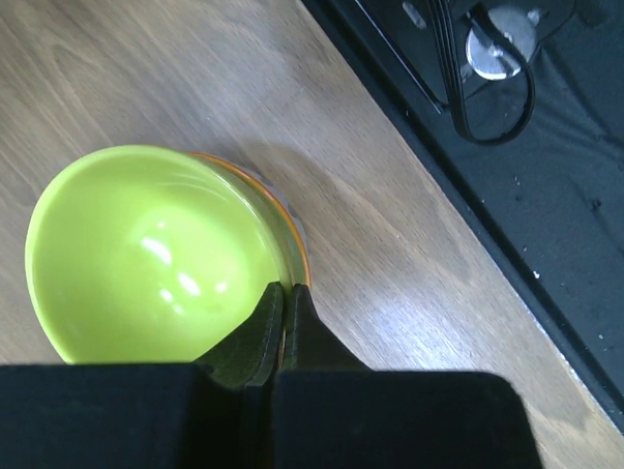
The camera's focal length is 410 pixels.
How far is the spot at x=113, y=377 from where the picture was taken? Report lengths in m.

It's roughly 0.033m from the lens.

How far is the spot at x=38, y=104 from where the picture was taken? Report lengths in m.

It's roughly 0.224m from the lens.

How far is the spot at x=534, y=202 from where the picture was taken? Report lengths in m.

It's roughly 0.202m from the lens.

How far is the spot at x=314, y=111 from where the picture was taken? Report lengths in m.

It's roughly 0.206m from the lens.

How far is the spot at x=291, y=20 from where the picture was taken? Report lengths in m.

It's roughly 0.199m from the lens.

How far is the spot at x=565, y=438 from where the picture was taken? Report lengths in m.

It's roughly 0.225m from the lens.

